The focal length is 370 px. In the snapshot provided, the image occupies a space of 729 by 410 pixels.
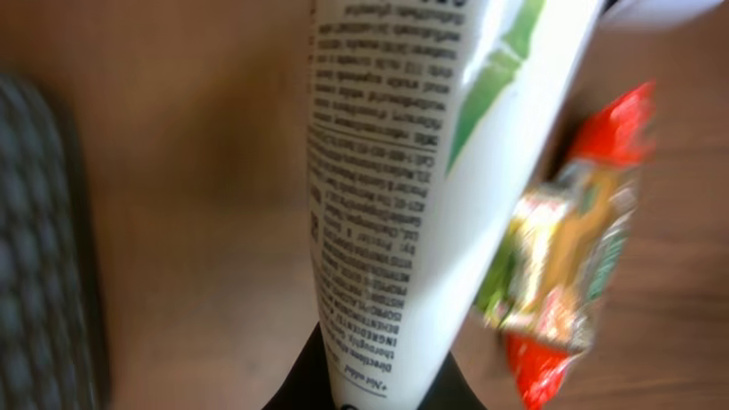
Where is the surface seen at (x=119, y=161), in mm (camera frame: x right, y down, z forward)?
(-218, -40, 324)

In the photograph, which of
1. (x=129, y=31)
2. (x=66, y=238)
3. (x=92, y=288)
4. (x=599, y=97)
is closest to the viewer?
(x=66, y=238)

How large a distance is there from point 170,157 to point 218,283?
12.4 cm

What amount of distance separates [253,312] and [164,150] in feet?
0.56

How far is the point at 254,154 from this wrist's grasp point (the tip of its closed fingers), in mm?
271

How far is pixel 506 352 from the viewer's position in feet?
1.31

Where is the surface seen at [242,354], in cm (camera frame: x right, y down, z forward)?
(-12.5, 15.0, 37.2)

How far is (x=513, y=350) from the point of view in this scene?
0.37 metres

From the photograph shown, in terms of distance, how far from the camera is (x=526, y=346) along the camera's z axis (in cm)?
36.1

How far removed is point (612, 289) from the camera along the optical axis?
0.40m

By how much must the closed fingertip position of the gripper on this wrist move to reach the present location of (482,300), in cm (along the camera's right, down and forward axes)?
(11.1, 5.5, 25.3)

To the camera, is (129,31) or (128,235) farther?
(128,235)

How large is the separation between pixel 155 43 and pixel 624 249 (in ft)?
1.62

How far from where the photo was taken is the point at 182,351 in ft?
1.20

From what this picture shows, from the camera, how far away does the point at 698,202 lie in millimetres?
386

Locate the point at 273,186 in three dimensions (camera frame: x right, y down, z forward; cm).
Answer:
(-8.5, -1.8, 34.1)

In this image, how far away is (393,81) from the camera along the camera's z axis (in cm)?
5.6

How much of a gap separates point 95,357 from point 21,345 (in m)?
0.10

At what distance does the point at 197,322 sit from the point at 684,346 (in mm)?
537

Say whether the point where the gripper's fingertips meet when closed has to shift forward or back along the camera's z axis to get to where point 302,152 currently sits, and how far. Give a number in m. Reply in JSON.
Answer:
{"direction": "forward", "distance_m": 0.242}

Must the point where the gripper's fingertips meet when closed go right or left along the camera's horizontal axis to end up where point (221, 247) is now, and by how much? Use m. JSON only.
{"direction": "left", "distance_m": 0.135}

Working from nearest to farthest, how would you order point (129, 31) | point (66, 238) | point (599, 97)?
point (66, 238) → point (129, 31) → point (599, 97)

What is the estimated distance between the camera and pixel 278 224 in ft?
1.14

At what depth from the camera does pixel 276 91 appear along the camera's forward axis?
1.067ft

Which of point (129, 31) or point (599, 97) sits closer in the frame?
point (129, 31)

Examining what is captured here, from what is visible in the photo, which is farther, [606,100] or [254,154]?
[606,100]

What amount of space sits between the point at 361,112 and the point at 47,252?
0.999 feet
